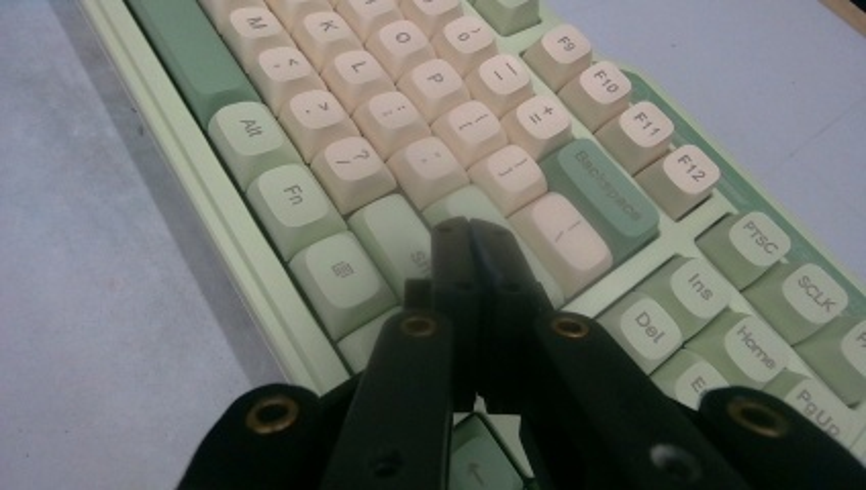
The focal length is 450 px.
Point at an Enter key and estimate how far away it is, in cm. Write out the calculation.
Position in the image: (585, 176)
Edge pixels: (561, 150), (643, 243)
Span in the image = sqrt((643 - 561)**2 + (243 - 150)**2) = 124 px
Real span ~ 3.5 cm
Distance = focal length * real span / span in the image = 450 * 3.5 / 124 = 12.7 cm
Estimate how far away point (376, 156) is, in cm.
12.0
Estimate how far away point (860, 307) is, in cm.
12.7
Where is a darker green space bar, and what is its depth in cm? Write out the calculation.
Position in the image: (209, 76)
Edge pixels: (167, 66), (217, 36)
Span in the image = sqrt((217 - 167)**2 + (66 - 36)**2) = 58 px
Real span ~ 1.7 cm
Distance = focal length * real span / span in the image = 450 * 1.7 / 58 = 13.2 cm
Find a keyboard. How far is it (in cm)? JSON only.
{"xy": [358, 119], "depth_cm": 12.8}
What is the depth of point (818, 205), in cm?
19.7
